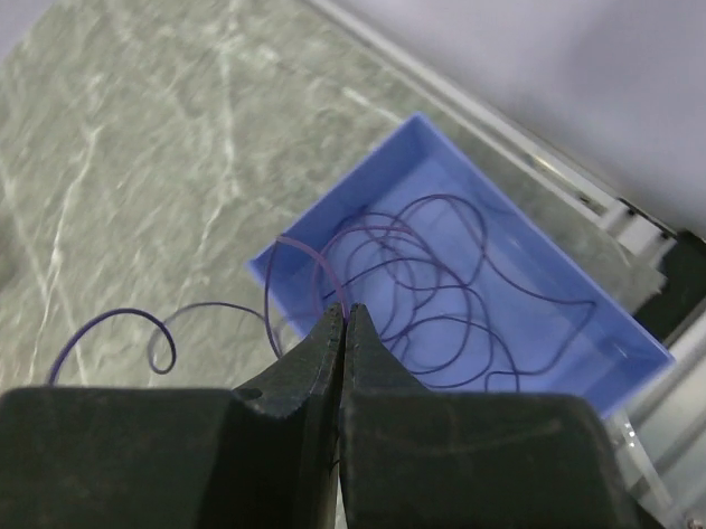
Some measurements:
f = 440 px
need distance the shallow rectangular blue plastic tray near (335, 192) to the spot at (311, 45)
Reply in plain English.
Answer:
The distance of the shallow rectangular blue plastic tray near (335, 192) from the spot at (311, 45) is about 20.0 cm.
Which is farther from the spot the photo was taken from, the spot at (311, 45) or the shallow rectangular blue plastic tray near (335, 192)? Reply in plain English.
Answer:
Of the two, the spot at (311, 45) and the shallow rectangular blue plastic tray near (335, 192), the farther is the spot at (311, 45).
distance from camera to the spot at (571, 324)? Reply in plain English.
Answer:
The photo places the spot at (571, 324) at a depth of 32.0 cm.
